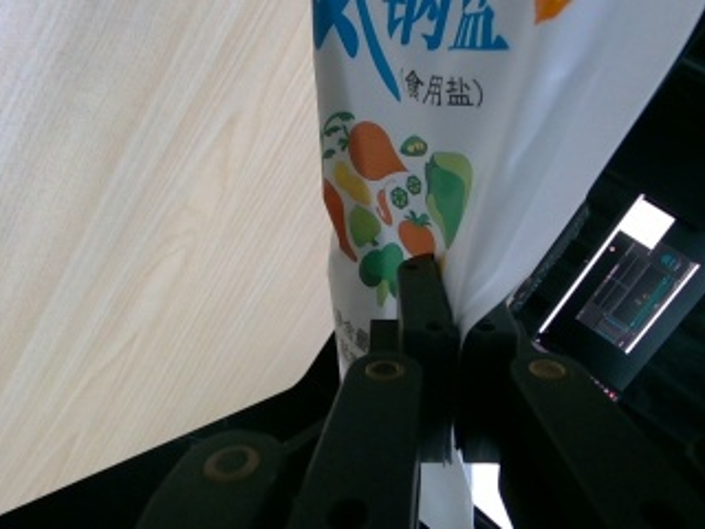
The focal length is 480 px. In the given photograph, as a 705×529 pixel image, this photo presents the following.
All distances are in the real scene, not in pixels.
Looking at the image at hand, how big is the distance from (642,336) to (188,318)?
4.210 ft

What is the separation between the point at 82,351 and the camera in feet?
0.978

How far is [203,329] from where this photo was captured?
15.29 inches

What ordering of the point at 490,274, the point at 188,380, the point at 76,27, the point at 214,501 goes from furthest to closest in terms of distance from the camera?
the point at 188,380 > the point at 76,27 > the point at 490,274 > the point at 214,501

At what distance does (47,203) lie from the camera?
223 millimetres

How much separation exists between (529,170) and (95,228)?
23.5 centimetres

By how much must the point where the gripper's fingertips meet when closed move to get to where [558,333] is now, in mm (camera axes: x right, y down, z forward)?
(575, 194, 1218)

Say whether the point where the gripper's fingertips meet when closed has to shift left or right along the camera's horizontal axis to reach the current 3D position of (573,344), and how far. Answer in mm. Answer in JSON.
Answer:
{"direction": "right", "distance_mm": 615}

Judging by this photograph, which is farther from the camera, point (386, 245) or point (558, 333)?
point (558, 333)

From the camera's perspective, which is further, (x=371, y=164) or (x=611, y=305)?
(x=611, y=305)

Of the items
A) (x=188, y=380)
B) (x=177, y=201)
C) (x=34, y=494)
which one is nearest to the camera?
(x=177, y=201)

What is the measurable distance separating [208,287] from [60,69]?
7.45 inches

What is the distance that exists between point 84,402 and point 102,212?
15.0cm

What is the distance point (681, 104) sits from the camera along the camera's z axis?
1.351 meters

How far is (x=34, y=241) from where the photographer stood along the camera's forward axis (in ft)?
0.755

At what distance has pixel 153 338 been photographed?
0.344 m

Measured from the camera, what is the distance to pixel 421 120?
9.7 centimetres

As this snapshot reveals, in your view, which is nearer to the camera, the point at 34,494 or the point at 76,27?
the point at 76,27

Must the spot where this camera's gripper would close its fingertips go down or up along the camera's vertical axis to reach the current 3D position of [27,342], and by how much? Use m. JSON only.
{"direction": "down", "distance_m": 0.034}

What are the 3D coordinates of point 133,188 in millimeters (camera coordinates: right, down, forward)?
(-110, -39, 254)

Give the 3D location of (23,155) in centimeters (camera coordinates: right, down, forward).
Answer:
(-13.0, -4.4, 20.3)

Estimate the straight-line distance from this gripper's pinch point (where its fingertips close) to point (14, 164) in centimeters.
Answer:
18.5

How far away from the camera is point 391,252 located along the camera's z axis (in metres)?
0.137

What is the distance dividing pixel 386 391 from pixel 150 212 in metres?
0.241

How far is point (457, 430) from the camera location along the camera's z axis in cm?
8.5

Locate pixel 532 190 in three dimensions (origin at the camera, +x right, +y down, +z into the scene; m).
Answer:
(0.029, -0.012, 0.075)

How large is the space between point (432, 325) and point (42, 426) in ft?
1.047
